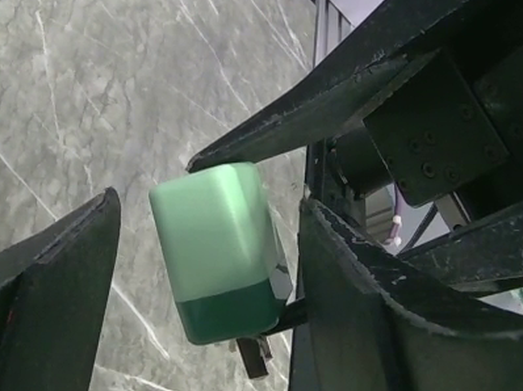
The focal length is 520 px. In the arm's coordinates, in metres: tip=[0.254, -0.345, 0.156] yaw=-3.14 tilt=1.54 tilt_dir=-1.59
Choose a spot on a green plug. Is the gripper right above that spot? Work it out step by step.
Green plug: at (218, 248)
Spot straight below the gripper: (207, 207)
Gap right in the picture: about -0.003 m
Gap up in the picture: about -0.017 m
Picture right, in the arm's axes = (cos(yaw), sin(yaw)) = (cos(-3.14), sin(-3.14)) = (-1.000, -0.002)
Picture up, in the arm's axes = (-sin(yaw), cos(yaw)) = (0.002, -1.000)
Move = gap right * picture right + gap up * picture up = -0.003 * (-1.000, -0.002) + (-0.017) * (0.002, -1.000) = (0.003, 0.017) m
Target = tip + move = (0.254, -0.345) + (0.003, 0.017) = (0.257, -0.328) m
Length of the move = sqrt(0.003^2 + 0.017^2) = 0.017 m
Lined up (within 0.02 m)? 0.017 < 0.02, so yes
